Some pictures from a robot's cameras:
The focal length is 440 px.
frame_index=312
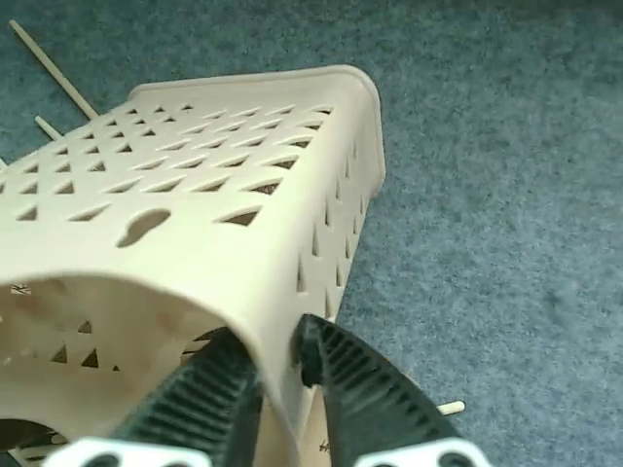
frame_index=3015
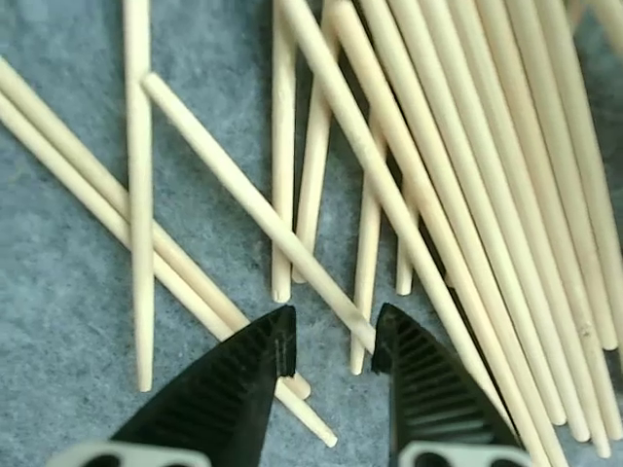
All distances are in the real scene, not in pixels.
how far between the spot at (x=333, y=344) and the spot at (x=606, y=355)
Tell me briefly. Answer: Straight line: 3.6 inches.
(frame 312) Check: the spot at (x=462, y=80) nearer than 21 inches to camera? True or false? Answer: True
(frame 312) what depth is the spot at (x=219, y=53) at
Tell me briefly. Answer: Close to 11.9 inches.
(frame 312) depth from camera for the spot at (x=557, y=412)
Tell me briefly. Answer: 9.9 inches or so.
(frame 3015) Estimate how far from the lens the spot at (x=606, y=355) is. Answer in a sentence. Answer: The depth is 5.8 inches.
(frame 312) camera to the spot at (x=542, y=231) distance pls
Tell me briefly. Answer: Somewhere near 10.7 inches.
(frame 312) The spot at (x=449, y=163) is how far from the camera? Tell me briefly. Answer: Maybe 11.1 inches.
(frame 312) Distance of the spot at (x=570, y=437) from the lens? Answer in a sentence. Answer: The camera is 9.7 inches from the spot at (x=570, y=437).
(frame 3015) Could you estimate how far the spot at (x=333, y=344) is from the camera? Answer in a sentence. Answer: The spot at (x=333, y=344) sits about 5.7 inches away.
